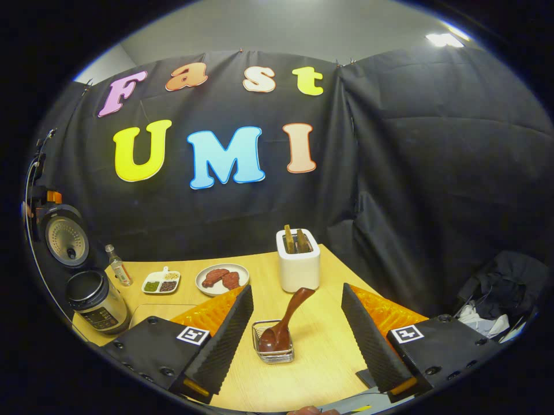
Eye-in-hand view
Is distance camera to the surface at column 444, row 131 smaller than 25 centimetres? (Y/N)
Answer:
N
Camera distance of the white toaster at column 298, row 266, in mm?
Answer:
About 497 millimetres
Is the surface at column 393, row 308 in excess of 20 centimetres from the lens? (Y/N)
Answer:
N
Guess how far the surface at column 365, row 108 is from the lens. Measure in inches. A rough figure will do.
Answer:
About 34 inches
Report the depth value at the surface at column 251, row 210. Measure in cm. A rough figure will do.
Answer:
About 91 centimetres
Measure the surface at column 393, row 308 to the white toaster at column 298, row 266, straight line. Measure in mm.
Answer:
About 430 millimetres
